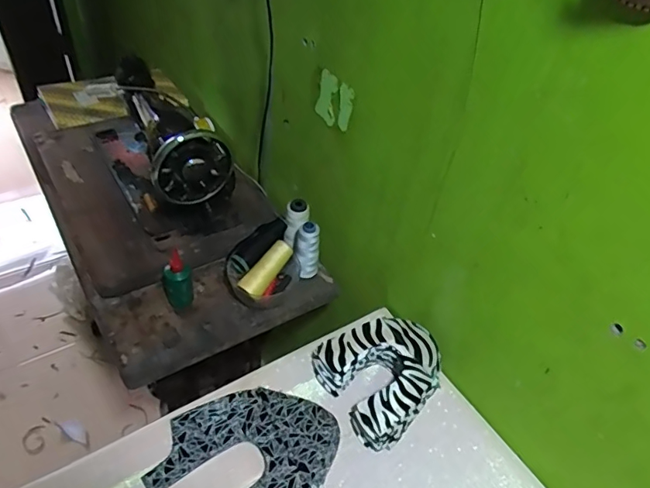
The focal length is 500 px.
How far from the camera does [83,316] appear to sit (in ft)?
5.318

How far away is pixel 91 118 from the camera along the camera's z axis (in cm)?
118.4

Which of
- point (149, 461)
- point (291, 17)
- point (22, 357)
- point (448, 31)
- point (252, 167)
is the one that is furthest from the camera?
point (22, 357)

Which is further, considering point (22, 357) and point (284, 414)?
point (22, 357)

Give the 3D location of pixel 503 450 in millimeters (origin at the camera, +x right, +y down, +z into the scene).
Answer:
(256, 296, 714)

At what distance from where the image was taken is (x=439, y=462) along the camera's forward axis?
0.701 metres

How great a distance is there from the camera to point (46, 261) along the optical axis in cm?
181.4

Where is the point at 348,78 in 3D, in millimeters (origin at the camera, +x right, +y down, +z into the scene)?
(36, -254, 773)

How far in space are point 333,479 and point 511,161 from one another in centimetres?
46.6

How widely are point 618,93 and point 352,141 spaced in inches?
17.94

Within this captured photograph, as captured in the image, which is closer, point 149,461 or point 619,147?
point 619,147

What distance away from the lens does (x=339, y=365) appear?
73.2cm

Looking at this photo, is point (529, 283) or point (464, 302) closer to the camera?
point (529, 283)

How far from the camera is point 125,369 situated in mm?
752

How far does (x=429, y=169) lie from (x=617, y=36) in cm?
29.2

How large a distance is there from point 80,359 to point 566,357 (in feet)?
4.840

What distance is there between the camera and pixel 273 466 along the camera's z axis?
64.7 cm

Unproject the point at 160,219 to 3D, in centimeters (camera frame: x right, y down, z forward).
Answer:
(-31.7, -4.7, 97.1)

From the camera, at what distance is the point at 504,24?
1.648 feet

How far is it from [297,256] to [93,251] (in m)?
0.375

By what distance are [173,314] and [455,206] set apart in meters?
0.495

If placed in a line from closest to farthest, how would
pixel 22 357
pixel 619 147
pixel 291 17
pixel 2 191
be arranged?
pixel 619 147
pixel 291 17
pixel 22 357
pixel 2 191

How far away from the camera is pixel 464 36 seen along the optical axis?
556mm
